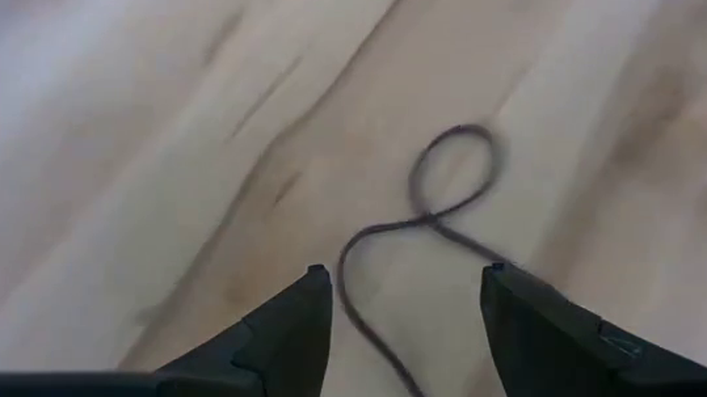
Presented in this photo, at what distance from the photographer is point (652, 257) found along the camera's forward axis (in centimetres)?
15.6

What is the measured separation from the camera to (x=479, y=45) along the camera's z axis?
6.32 inches

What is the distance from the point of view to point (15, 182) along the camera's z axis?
0.131 m

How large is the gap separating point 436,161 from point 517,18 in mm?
69

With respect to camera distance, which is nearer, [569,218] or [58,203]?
[58,203]

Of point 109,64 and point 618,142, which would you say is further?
point 618,142

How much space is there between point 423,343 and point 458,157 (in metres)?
0.066

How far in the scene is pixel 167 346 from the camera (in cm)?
12.9

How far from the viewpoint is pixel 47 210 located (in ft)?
0.428

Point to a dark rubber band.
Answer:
[421,253]

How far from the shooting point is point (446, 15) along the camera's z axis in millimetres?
161

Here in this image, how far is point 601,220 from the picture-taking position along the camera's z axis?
0.156 m

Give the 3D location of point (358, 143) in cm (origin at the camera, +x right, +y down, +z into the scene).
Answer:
(0.2, -1.9, 14.8)

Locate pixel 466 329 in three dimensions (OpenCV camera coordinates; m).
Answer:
(0.038, 0.045, 0.142)

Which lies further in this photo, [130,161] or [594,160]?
[594,160]

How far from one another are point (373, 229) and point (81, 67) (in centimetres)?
10.7

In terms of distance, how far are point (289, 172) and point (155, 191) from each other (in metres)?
0.042

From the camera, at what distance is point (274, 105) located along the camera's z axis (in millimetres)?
146
